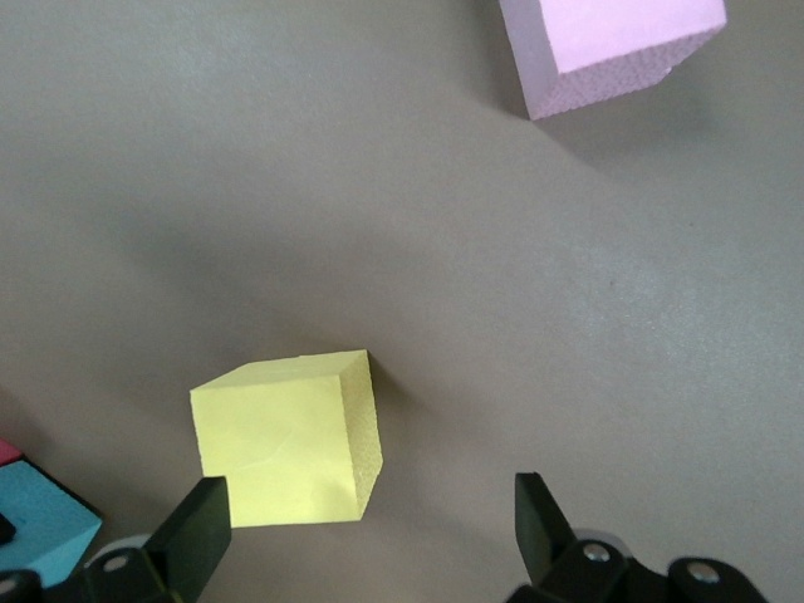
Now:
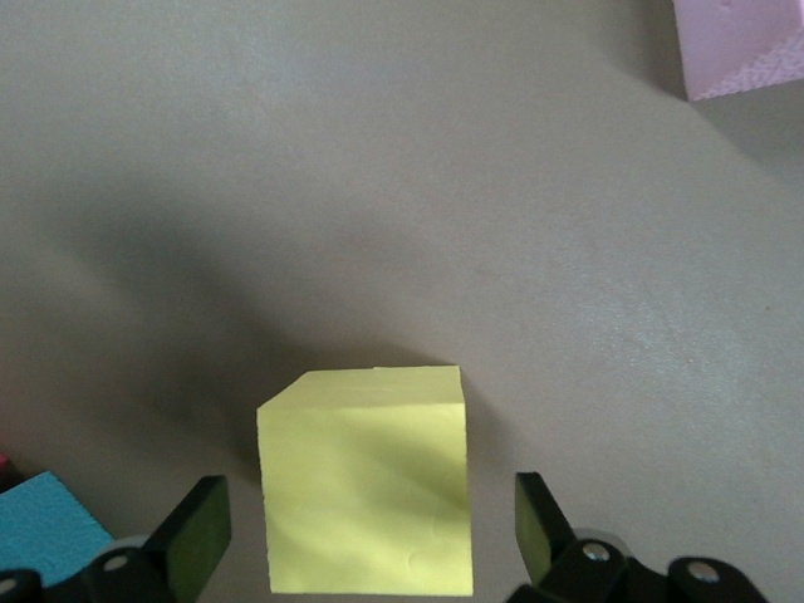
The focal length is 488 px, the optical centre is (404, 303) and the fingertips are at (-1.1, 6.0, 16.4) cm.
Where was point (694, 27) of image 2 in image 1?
[521, 64]
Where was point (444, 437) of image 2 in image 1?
[327, 402]
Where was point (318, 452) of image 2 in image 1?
[237, 420]
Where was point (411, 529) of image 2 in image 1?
[310, 474]
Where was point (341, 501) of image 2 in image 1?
[257, 456]
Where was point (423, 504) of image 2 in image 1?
[317, 454]
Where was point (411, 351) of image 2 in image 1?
[328, 341]
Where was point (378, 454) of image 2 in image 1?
[280, 418]
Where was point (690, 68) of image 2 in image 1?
[526, 95]
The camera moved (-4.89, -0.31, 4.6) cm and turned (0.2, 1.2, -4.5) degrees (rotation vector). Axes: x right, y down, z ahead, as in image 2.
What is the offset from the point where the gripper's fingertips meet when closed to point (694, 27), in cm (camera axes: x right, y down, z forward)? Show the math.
In image 1: (521, 64)
Lens distortion: small
Corrected for the turn = (521, 64) rotated by (-0.2, -1.2, 4.5) degrees = (528, 77)
Shift in x = 528 - 694 = -166 px
Pixels from centre = 528 - 404 = 124 px
Depth = (focal length · move right - pixels from centre · move ahead) / shift = (488 · (-4.89) - 124 · 4.6) / (-166) = (-2386.32 - 570.4) / (-166) = -2956.72 / (-166) = 17.8 cm
Right of the camera ≈ 10.7 cm
Down from the camera ≈ -10.2 cm
From the fingertips = (right, down, depth) - fingertips = (10.7, -10.2, 17.8) - (-1.1, 6.0, 16.4) = (11.8, -16.2, 1.4) cm
Between the fingers? no
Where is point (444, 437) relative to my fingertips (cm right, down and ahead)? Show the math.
In image 1: (327, 402)
Lens distortion: small
Corrected for the turn = (327, 402) rotated by (-0.2, -1.2, 4.5) degrees = (309, 397)
Shift in x = 309 - 444 = -135 px
Pixels from centre = 309 - 404 = -95 px
Depth = (focal length · move right - pixels from centre · move ahead) / shift = (488 · (-4.89) - (-95) · 4.6) / (-135) = (-2386.32 - (-437)) / (-135) = -1949.32 / (-135) = 14.4 cm
Right of the camera = (x - centre x) · depth / focal length = (444 - 404) · 14.4 / 488 = 1.2 cm
Down from the camera = (y - centre y) · depth / focal length = (437 - 303) · 14.4 / 488 = 4.0 cm
From the fingertips = (right, down, depth) - fingertips = (1.2, 4.0, 14.4) - (-1.1, 6.0, 16.4) = (2.3, -2.0, -2.0) cm
Between the fingers? no
